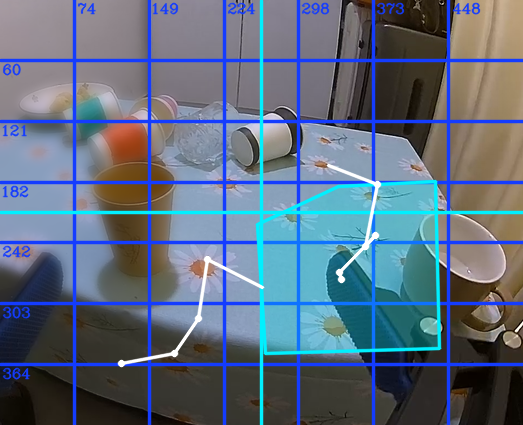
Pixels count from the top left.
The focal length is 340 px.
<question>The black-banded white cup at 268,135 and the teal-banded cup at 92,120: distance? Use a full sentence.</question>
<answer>As the crow flies, the black-banded white cup at 268,135 to the teal-banded cup at 92,120 is 28 cm.</answer>
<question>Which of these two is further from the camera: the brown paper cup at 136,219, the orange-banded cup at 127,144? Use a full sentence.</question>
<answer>Between the brown paper cup at 136,219 and the orange-banded cup at 127,144, the more distant from the lens is the orange-banded cup.</answer>
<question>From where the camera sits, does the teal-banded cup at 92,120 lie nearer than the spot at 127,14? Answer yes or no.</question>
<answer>Yes.</answer>
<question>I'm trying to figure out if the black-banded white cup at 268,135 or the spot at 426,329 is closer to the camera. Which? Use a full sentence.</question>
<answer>Between the spot at 426,329 and the black-banded white cup at 268,135, the nearer to the camera turns out to be the spot at 426,329.</answer>
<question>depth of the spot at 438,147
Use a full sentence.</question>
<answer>The spot at 438,147 lies at roughly 120 cm from the camera.</answer>
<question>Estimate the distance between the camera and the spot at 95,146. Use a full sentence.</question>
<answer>From the lens, the spot at 95,146 is about 39 cm away.</answer>
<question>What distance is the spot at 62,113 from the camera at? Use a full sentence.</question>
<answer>From the lens, the spot at 62,113 is about 50 cm away.</answer>
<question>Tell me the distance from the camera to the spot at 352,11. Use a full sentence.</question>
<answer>The estimated depth of the spot at 352,11 from the camera is 133 cm.</answer>
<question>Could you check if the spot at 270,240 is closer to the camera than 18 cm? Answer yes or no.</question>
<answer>No.</answer>
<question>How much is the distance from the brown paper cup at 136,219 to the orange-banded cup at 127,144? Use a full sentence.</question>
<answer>The direct distance between the brown paper cup at 136,219 and the orange-banded cup at 127,144 works out to 20 cm.</answer>
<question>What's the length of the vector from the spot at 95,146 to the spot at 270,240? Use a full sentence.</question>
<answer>The spot at 95,146 and the spot at 270,240 are 25 cm apart.</answer>
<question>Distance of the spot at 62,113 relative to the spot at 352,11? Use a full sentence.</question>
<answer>From the spot at 352,11 to the spot at 62,113 it is 137 cm.</answer>
